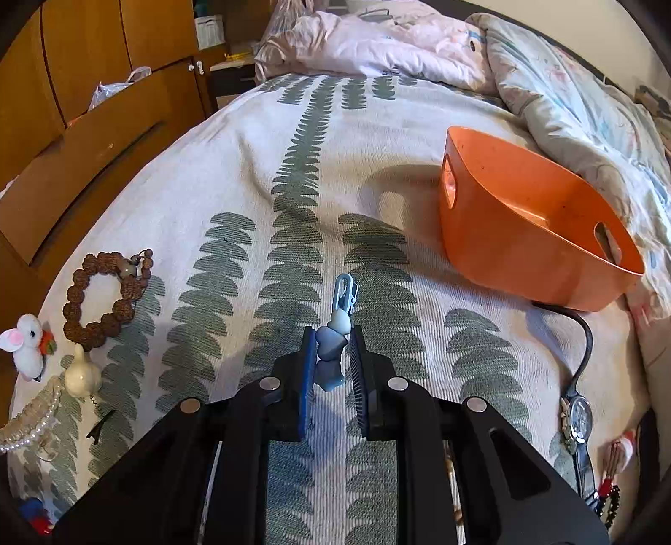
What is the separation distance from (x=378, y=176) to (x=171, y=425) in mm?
254

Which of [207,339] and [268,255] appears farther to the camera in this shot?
[268,255]

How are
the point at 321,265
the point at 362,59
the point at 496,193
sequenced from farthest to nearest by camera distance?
1. the point at 362,59
2. the point at 496,193
3. the point at 321,265

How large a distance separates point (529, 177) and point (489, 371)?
7.95 inches

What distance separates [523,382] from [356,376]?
11.5 centimetres

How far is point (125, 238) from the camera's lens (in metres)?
0.199

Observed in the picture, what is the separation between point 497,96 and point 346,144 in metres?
0.584

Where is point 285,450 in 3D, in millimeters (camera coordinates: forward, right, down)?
(113, -26, 94)

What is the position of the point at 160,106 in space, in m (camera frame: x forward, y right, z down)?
(0.695, -0.683, -0.653)

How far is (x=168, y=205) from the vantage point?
0.740ft

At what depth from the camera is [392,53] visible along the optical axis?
474 mm

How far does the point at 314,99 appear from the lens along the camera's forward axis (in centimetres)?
41.6

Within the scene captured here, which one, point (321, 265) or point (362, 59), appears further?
point (362, 59)

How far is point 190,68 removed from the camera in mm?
897

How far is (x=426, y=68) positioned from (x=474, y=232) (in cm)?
63.6

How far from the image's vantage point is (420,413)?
0.064m

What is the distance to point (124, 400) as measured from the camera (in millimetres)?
122

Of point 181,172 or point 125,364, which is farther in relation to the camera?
point 181,172

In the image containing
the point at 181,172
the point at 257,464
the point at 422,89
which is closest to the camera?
the point at 257,464

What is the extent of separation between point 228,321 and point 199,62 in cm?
153.7

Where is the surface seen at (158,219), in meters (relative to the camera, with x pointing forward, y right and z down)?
(0.214, -0.176, -0.053)

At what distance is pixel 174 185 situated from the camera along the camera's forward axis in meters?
0.246

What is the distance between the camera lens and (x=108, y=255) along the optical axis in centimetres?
16.8
